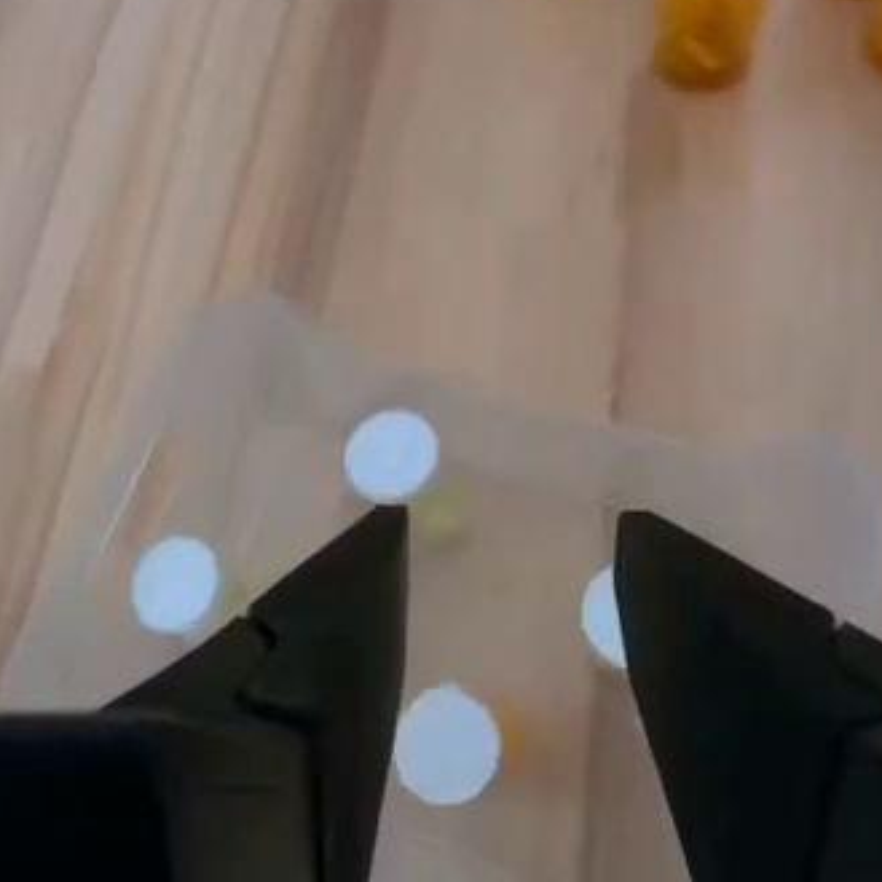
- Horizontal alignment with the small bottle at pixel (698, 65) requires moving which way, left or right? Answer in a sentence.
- To grasp the small bottle at pixel (698, 65), the jaws have to slide right.
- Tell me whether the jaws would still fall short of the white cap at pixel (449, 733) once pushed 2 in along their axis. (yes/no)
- yes
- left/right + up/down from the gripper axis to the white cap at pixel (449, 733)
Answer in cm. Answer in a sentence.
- To line the gripper up with the white cap at pixel (449, 733) in its own frame, it should move 1.0 cm to the left and 9.5 cm down.
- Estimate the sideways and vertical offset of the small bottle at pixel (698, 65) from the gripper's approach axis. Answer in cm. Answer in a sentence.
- In the gripper frame, pointing the fingers straight at the small bottle at pixel (698, 65) calls for a shift of 8.7 cm to the right and 6.6 cm up.
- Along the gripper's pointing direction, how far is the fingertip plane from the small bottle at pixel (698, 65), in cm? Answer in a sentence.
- Along where the gripper points, the separation between its tips and the small bottle at pixel (698, 65) is 26.8 cm.
